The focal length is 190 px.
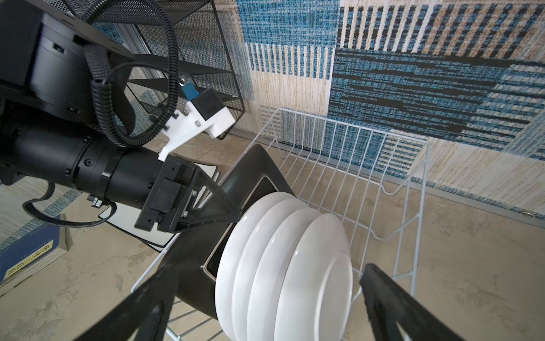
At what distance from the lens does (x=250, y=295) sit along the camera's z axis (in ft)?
0.64

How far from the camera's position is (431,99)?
34.9cm

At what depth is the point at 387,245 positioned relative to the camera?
1.219 feet

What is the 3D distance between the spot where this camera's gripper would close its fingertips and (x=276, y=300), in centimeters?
11.8

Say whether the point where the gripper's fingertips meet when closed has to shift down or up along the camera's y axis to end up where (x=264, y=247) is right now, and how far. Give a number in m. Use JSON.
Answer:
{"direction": "down", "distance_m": 0.033}

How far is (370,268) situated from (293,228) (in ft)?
0.47

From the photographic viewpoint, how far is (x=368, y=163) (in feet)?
1.65

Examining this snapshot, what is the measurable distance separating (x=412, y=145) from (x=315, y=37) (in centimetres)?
29.9

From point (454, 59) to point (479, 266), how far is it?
0.33m

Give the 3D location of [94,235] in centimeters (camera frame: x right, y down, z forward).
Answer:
(-42.9, 15.3, 46.9)

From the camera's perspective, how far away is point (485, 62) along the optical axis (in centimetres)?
28.6

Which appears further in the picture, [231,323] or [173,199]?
[231,323]

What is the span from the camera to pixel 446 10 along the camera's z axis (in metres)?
0.27

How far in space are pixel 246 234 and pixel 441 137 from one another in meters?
0.42

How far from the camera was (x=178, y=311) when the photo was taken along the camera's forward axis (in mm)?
349

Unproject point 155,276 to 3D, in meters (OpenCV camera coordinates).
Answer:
(-0.050, 0.044, 0.084)

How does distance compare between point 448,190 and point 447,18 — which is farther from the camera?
point 448,190

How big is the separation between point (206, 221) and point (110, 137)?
0.369 feet

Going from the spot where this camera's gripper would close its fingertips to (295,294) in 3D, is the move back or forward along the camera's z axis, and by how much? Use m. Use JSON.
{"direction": "forward", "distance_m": 0.094}

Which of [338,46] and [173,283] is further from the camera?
[338,46]

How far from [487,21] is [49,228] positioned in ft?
3.07

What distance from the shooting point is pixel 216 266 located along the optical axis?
0.723 feet

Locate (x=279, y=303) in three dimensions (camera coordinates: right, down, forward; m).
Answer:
(0.010, 0.122, 0.186)

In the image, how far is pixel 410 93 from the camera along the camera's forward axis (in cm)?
35.9

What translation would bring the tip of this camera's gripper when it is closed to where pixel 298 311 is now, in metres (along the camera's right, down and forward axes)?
(0.029, 0.079, 0.090)

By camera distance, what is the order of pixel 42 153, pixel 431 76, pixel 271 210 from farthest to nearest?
pixel 431 76 > pixel 271 210 > pixel 42 153

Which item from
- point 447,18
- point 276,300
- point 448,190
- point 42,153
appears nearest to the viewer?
point 42,153
